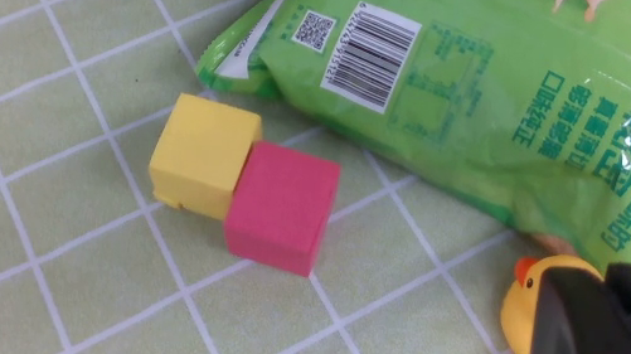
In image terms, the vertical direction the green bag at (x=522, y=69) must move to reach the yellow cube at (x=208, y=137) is down.
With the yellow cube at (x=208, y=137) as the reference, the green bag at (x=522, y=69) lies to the right in the picture.
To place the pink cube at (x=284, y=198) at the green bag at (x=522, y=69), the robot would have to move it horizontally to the right in the image.
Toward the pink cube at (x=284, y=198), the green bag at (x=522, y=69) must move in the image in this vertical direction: down.
